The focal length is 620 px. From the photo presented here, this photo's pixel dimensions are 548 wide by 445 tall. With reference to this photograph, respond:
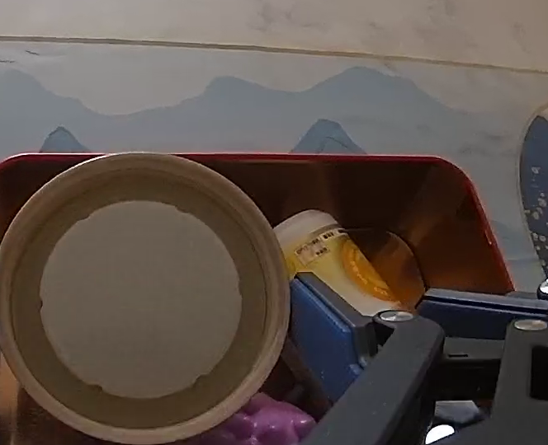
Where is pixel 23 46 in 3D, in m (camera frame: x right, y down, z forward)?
(-0.128, -0.090, 0.290)

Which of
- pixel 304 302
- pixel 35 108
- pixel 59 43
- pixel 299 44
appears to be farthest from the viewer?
pixel 299 44

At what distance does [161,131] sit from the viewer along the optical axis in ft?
0.938

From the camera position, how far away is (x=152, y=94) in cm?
29.7

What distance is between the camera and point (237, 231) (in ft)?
0.538

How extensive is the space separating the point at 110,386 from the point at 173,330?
2.1 cm

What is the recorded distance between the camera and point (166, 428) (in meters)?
0.140

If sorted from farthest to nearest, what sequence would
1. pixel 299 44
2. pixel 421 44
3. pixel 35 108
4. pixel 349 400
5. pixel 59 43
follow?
pixel 421 44 > pixel 299 44 > pixel 59 43 > pixel 35 108 > pixel 349 400

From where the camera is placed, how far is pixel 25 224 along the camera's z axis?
146mm

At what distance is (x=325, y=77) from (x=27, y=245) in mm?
229

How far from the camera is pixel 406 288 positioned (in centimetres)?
26.6

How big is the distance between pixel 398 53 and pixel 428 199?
154mm

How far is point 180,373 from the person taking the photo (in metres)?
0.151

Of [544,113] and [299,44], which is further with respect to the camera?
[544,113]

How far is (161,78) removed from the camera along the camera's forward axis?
30.4cm

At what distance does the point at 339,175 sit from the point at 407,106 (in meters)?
0.138

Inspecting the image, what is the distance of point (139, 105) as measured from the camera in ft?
0.954

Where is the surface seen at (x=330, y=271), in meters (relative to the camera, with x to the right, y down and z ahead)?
(0.019, 0.016, 0.205)

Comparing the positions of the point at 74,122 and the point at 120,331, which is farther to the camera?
the point at 74,122

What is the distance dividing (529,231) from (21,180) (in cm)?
26.2

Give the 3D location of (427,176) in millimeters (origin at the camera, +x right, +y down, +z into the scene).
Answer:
(61, -17, 242)

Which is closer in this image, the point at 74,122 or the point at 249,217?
the point at 249,217

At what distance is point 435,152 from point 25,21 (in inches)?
9.27
